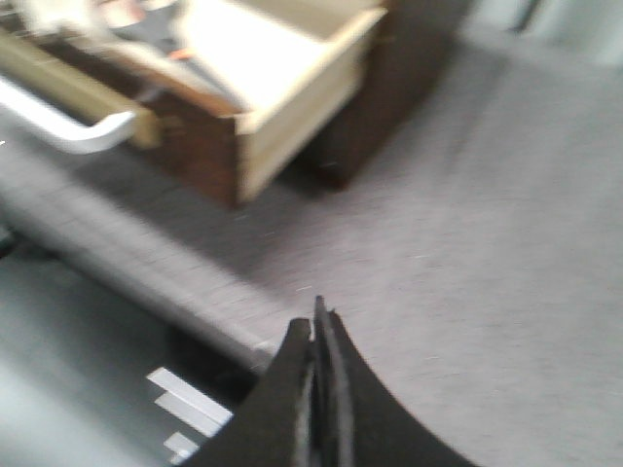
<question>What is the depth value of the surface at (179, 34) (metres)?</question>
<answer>Roughly 0.393 m from the viewpoint.</answer>
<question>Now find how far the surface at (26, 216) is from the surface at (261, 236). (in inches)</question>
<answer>8.7 in or so.</answer>
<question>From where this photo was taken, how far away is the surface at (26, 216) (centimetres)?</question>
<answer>It's 44.8 cm away.</answer>
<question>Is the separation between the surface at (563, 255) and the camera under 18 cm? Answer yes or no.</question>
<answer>no</answer>
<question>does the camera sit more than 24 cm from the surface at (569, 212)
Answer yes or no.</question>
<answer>yes</answer>
